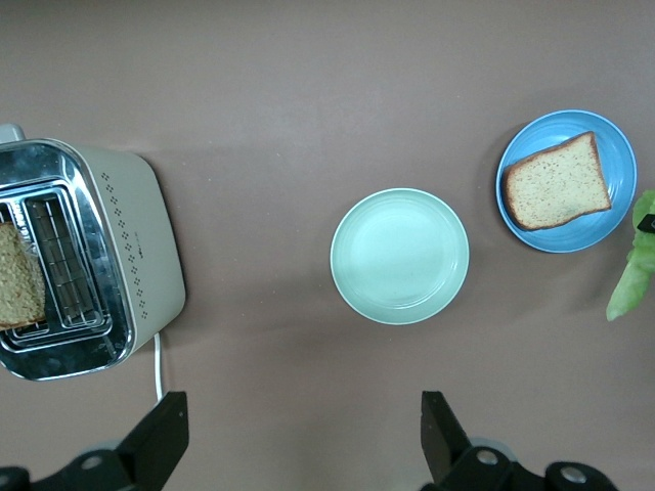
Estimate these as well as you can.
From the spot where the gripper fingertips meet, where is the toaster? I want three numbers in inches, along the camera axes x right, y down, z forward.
(-9.3, -4.1, 9.1)

